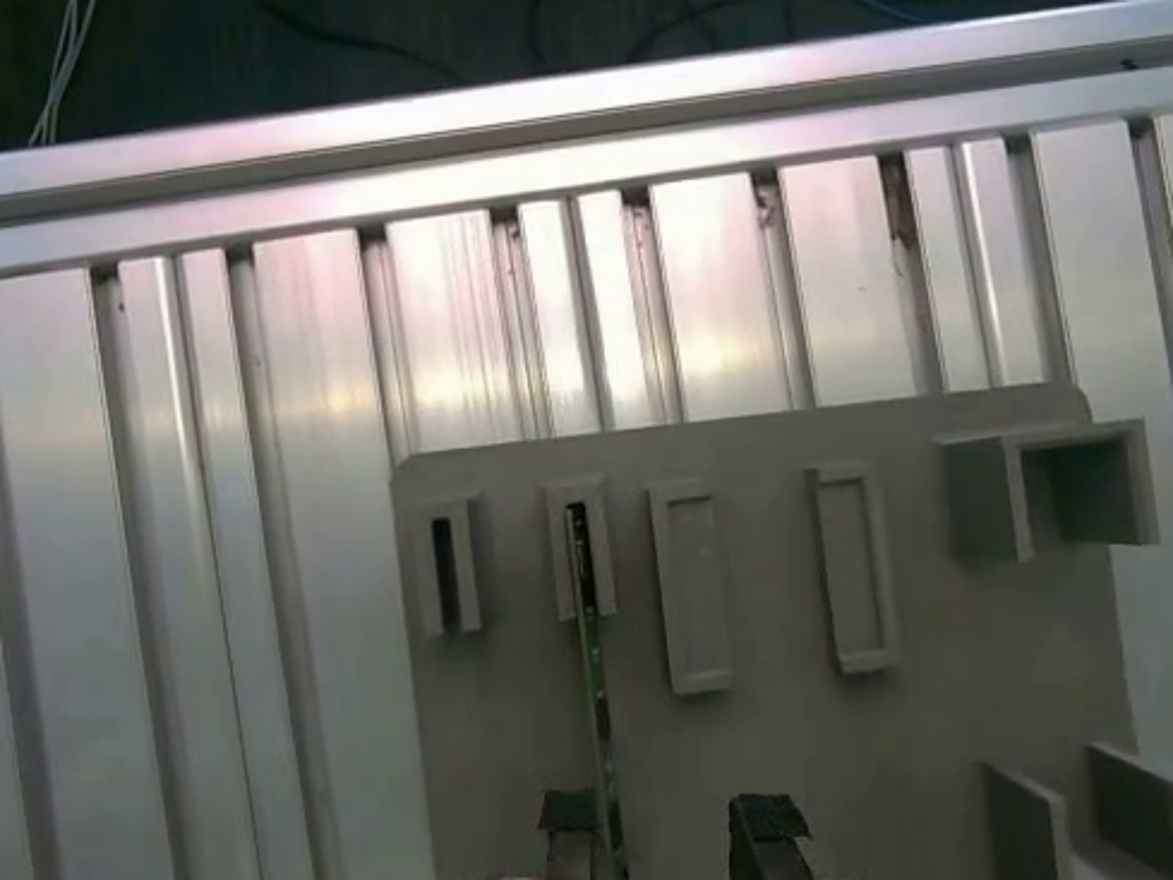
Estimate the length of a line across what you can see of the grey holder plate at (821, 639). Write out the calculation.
Physical span ≈ 20.5 cm
Edges: (426, 755), (1121, 672)
Apparent span = √((1121 − 426)² + (755 − 672)²) = 700 px
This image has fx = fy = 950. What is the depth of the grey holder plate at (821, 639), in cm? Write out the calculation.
Depth = focal length × physical span ÷ apparent span = 950 × 20.5 ÷ 700 = 27.8 cm
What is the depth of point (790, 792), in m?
0.273
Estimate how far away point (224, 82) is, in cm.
109.8
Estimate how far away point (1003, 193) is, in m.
0.289
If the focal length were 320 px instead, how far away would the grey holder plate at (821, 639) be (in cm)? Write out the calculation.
Depth = focal length × physical span ÷ apparent span = 320 × 20.5 ÷ 700 = 9.4 cm
